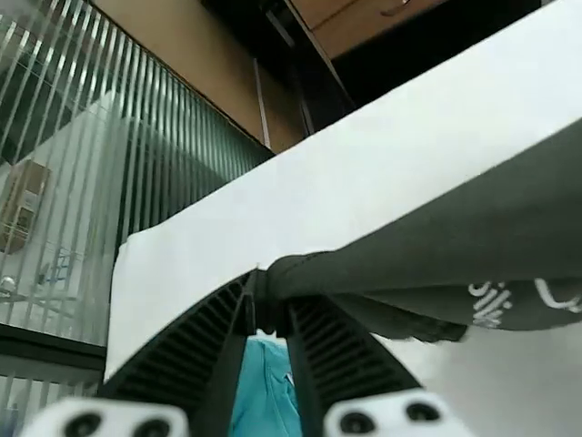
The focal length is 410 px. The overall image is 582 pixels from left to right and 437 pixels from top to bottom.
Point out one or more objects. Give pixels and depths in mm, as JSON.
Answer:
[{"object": "teal cloth", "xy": [265, 387], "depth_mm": 391}]

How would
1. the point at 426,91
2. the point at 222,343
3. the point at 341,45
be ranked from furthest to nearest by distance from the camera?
the point at 341,45
the point at 426,91
the point at 222,343

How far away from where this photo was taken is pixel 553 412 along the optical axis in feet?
0.985

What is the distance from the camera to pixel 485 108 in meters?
0.423

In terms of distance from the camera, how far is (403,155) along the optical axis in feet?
1.470

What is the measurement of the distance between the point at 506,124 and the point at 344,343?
0.390 metres

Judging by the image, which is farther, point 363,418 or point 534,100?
point 534,100

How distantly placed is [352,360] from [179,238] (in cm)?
49.6

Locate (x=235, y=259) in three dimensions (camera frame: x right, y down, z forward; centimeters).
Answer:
(-5.6, 5.6, 50.0)

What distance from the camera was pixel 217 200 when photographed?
21.89 inches

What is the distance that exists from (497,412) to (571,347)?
0.074 meters

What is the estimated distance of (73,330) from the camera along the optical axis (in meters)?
0.581

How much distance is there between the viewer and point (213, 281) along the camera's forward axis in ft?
1.655

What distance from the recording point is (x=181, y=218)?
576mm

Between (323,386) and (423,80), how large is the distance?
458mm

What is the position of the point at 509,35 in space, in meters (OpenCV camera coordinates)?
(0.243, -0.190, 0.442)

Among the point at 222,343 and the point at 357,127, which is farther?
the point at 357,127

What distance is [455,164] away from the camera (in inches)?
16.34
